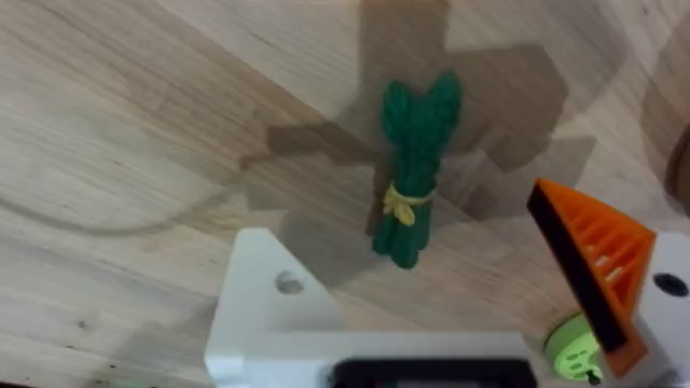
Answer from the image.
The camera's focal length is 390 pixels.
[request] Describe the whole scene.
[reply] A dark green toy bundle that looks like asparagus, tied with a yellow band, lies on a light wooden surface. White and orange gripper parts reach in from the bottom and right, with a light green round object partly hidden near the orange part. Shadows fall across the wood, and part of a brown object shows at the right edge.
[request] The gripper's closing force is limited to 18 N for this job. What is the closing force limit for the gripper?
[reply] 18 N
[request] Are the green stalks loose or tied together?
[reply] Tied together
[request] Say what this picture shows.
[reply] It shows a gripper over a wooden surface with a tied bundle of dark green, asparagus-like stalks lying on it.
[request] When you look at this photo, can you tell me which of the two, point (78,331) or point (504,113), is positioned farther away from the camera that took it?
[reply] point (78,331)
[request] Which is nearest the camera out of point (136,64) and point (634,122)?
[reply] point (136,64)
